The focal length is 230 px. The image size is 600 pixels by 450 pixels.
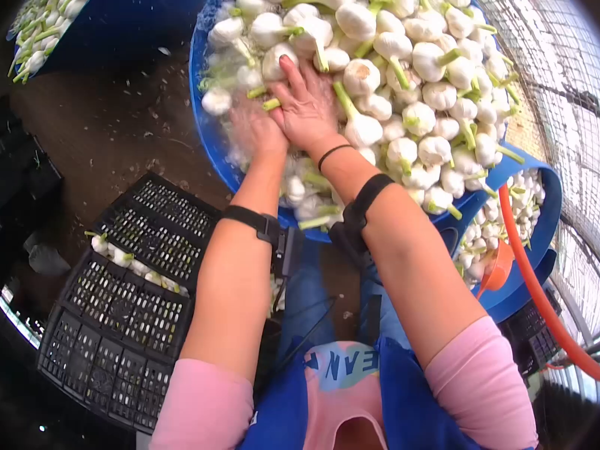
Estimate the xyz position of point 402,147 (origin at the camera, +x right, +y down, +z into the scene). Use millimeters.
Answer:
(159, -120, 316)

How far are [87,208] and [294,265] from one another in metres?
1.644

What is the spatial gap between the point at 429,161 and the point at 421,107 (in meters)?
0.089

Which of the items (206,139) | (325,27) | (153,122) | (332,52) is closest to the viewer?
(325,27)

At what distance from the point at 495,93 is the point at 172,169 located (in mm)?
1158

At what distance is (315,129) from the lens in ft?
1.037

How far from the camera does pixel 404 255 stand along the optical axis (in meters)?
0.202

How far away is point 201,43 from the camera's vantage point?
236mm

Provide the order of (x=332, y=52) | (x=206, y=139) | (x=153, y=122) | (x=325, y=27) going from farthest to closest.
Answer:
1. (x=153, y=122)
2. (x=206, y=139)
3. (x=332, y=52)
4. (x=325, y=27)

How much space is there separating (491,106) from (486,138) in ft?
0.210

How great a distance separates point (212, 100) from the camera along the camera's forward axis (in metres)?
0.299

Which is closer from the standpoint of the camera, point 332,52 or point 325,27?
point 325,27

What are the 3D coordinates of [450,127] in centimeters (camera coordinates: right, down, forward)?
(24.1, -15.4, 28.5)

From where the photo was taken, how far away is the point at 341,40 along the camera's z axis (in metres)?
0.246

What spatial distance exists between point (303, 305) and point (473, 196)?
1.645 ft

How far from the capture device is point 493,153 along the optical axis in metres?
0.267

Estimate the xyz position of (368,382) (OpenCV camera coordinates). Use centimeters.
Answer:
(7.1, 16.5, 19.1)

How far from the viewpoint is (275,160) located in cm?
32.8

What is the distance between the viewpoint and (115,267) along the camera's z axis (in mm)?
548

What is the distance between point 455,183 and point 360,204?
258mm

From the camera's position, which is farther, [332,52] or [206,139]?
[206,139]

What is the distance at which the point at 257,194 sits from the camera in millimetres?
286

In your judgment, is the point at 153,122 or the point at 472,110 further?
the point at 153,122
